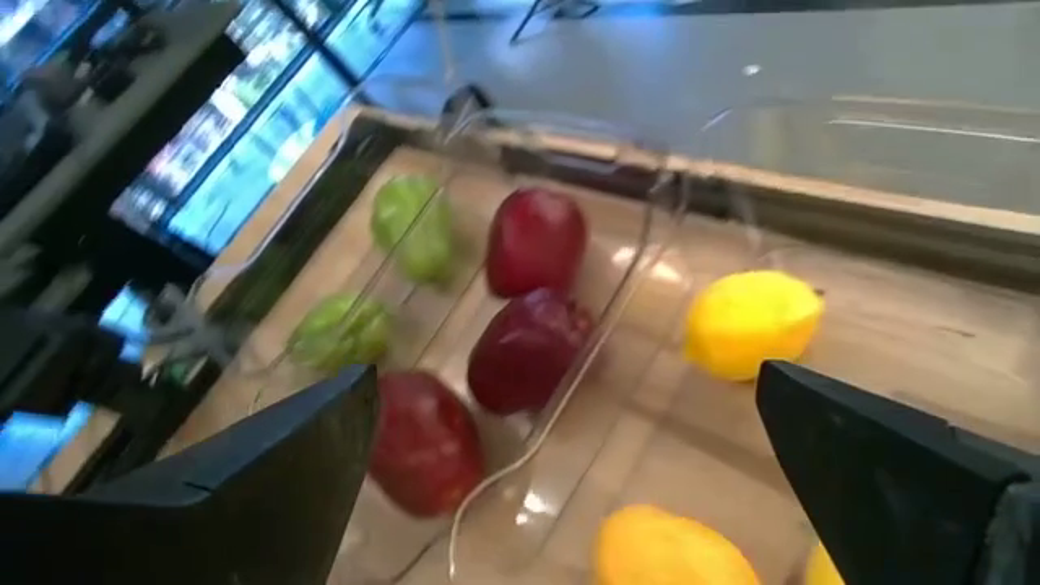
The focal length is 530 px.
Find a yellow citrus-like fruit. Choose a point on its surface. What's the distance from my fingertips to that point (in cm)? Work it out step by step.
Where the fingertips would meet: pixel (582, 384), depth ≈ 10.9 cm
Yellow citrus-like fruit: pixel (753, 317), depth ≈ 25.7 cm
Forward = object depth - fingertip depth = 25.7 - 10.9 = 14.8 cm
Right of the fingertips ≈ 9.7 cm
Down from the fingertips ≈ -0.7 cm
Straight-line distance = √(forward² + right² + down²) = √(14.8² + 9.7² + (-0.7)²) = 17.7 cm
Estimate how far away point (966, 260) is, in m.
0.260
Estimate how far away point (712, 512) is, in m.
0.265
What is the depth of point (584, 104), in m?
1.894
